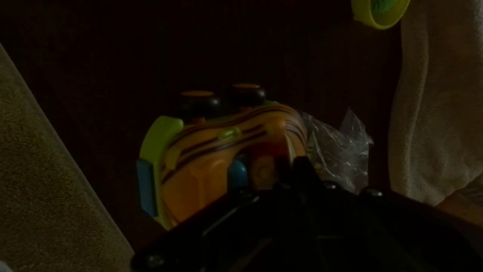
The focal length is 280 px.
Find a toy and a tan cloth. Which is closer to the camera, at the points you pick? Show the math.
Toy: pixel (379, 13), depth ≈ 27.1 cm
Tan cloth: pixel (61, 235), depth ≈ 24.1 cm
Comparison: 24.1 < 27.1
Closer to the camera: tan cloth
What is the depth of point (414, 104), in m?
0.388
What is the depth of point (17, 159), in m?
0.201
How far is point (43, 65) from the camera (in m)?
0.191
